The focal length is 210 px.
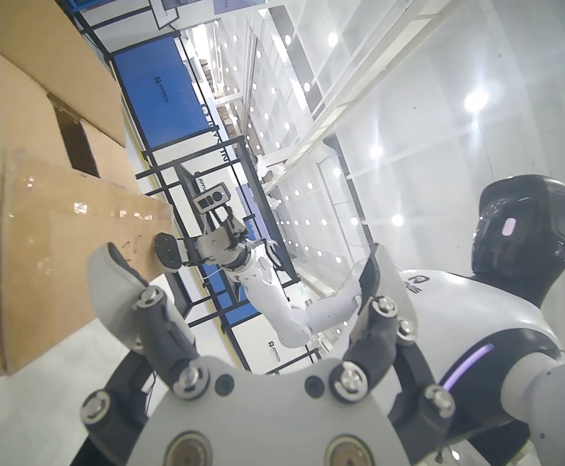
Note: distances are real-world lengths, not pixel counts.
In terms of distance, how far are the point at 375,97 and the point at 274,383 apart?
632.9cm

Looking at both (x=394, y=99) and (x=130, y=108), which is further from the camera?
(x=394, y=99)

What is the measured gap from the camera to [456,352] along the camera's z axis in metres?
0.27

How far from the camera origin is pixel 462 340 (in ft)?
0.91

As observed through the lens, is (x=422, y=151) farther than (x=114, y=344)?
Yes

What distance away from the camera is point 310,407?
5.1 cm

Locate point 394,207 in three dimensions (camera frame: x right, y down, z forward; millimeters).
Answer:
(3130, -734, 5243)

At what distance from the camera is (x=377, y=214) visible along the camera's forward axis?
214.17 inches

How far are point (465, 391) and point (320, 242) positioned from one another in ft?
22.43

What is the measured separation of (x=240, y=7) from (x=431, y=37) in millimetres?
3780

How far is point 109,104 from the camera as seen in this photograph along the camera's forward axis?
32.3cm

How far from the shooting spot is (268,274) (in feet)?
1.54

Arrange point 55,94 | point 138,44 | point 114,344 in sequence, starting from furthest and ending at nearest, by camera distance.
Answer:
point 138,44 > point 114,344 > point 55,94

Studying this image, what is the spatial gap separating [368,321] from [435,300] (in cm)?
35.9

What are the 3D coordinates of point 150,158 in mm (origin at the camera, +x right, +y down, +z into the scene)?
(-1709, -1122, 2958)

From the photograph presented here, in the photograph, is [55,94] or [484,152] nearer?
[55,94]

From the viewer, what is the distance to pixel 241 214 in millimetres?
3335

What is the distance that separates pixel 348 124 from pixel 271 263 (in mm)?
6030

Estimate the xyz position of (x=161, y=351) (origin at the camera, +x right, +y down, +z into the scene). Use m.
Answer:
(-0.034, 0.035, 0.064)

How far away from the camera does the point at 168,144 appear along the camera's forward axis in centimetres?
293.6

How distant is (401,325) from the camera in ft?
0.25

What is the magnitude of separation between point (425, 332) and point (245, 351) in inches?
140.12

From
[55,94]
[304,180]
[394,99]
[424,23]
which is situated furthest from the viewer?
[304,180]
